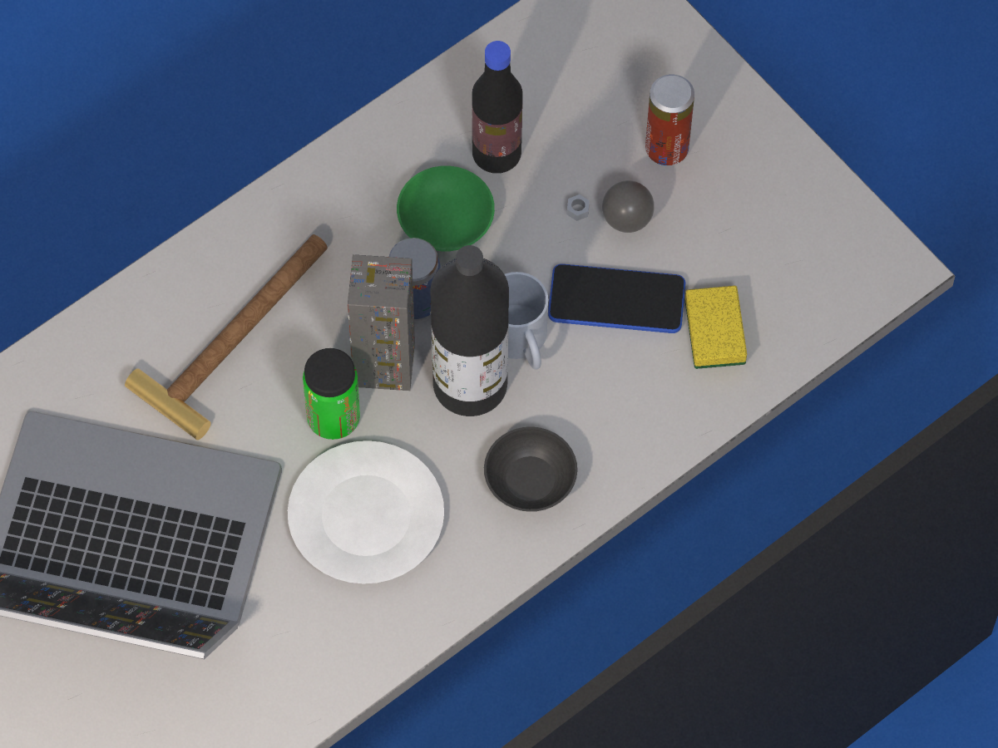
depth reading for the phone at (616, 298) - 13.6 ft.
the surface at (633, 487) distance from lens - 13.3 ft.
the box at (382, 321) camera depth - 12.9 ft.
the surface at (640, 190) range from camera - 13.6 ft.
the mug at (526, 317) depth value - 13.6 ft.
the surface at (398, 573) depth estimate - 13.1 ft.
depth of the bowl at (446, 207) - 13.8 ft.
